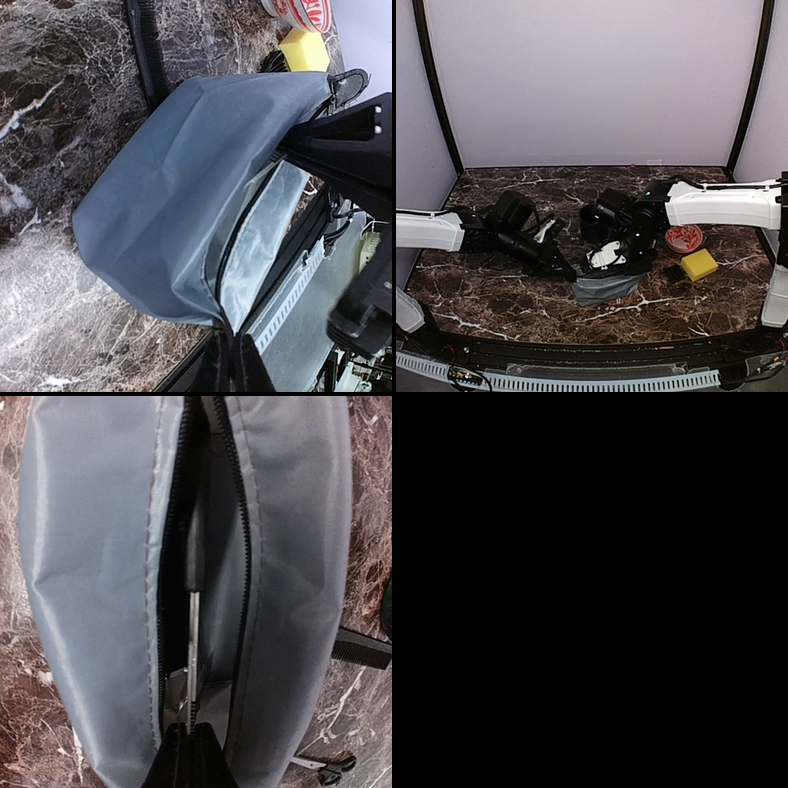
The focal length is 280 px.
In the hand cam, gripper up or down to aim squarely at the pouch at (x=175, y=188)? up
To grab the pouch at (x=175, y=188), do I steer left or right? left
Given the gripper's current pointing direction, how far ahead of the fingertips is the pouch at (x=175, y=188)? 40 millimeters
